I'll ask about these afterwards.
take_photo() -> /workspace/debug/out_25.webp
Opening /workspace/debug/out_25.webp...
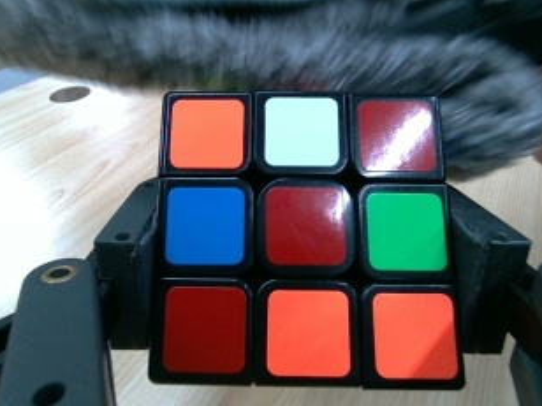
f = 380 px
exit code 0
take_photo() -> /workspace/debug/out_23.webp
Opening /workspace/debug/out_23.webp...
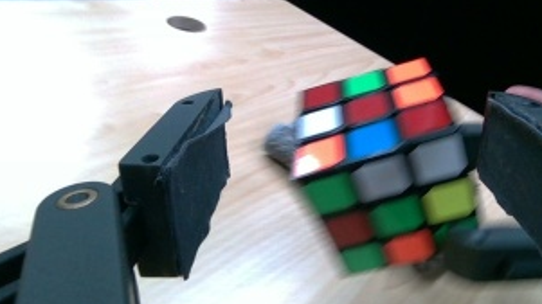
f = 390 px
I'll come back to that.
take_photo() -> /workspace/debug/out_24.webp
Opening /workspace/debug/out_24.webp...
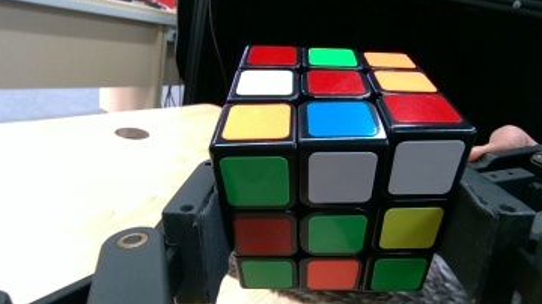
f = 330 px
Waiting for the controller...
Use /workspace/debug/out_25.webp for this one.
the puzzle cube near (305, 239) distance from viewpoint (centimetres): 8.0
